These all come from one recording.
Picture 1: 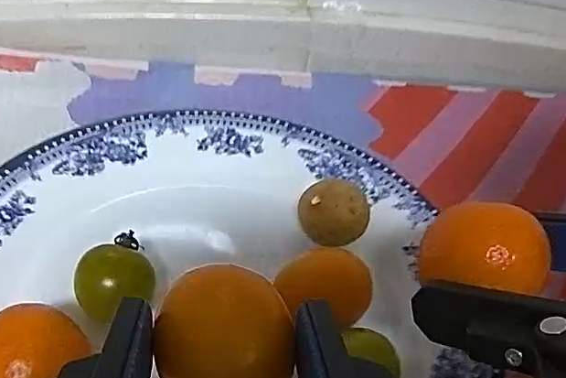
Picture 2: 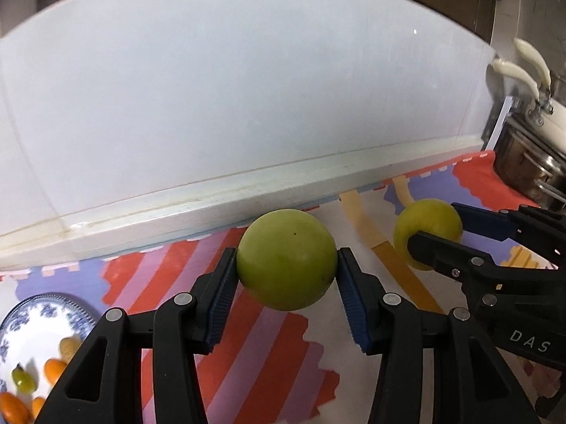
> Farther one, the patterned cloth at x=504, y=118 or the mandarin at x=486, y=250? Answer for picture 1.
That's the patterned cloth.
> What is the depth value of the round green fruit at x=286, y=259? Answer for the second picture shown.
3.7 inches, roughly.
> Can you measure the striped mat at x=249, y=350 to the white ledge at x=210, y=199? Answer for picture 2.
The distance is about 5.5 inches.
